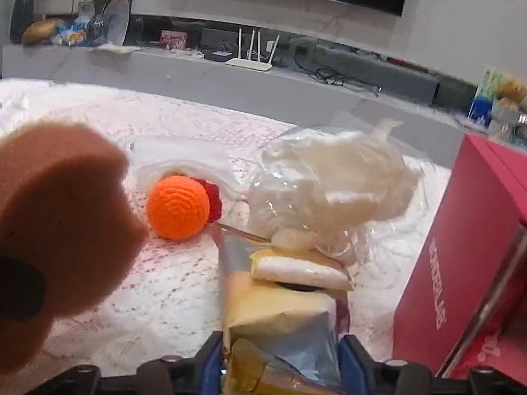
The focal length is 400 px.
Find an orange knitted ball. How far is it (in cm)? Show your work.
Position in the image: (177, 205)
Edges: (178, 176), (178, 240)
Apparent span = 240 - 176 = 64 px
Actual span ≈ 4.1 cm
Depth = focal length × actual span / apparent span = 400 × 4.1 / 64 = 25.6 cm
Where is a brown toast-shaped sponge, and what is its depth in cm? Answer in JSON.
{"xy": [46, 203], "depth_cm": 10.6}
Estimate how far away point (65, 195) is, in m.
0.110
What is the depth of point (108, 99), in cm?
50.6
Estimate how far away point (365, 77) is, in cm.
172.2
